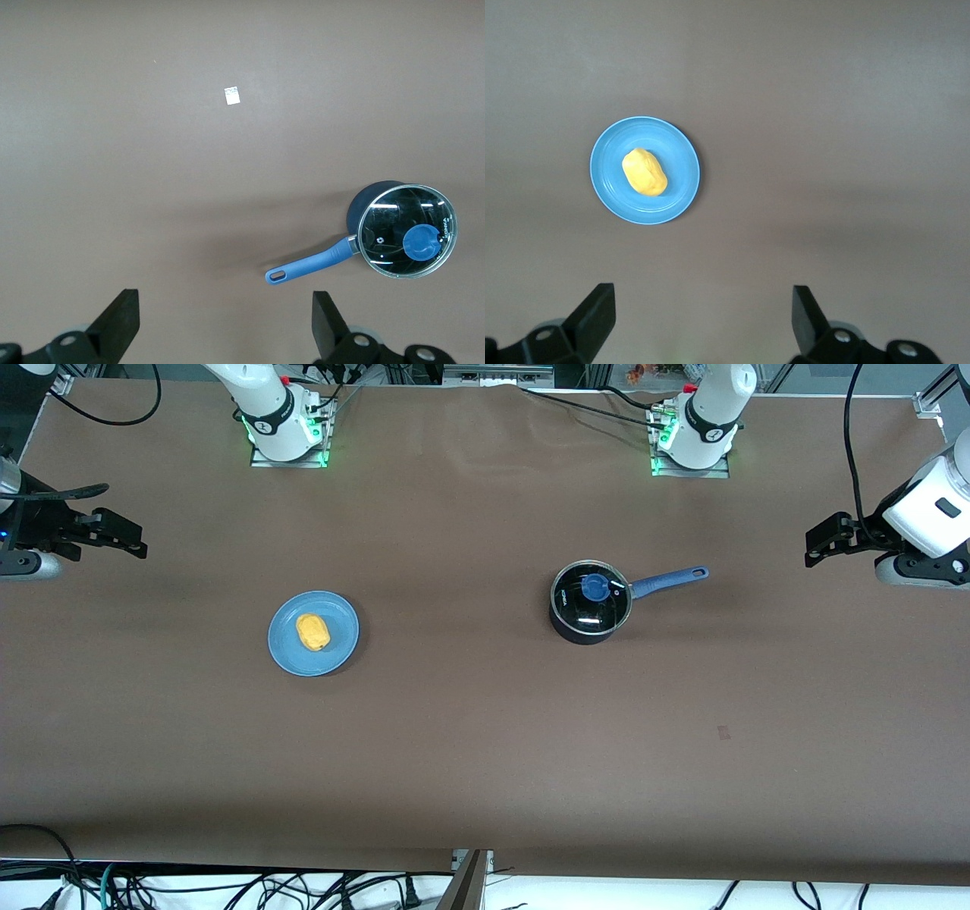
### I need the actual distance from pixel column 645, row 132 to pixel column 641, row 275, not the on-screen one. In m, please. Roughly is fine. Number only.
0.29

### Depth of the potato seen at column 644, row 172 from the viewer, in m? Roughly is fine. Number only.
0.51

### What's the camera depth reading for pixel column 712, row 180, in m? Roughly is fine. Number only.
0.57

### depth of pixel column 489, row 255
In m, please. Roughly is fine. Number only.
0.61

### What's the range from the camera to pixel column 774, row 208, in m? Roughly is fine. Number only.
0.58

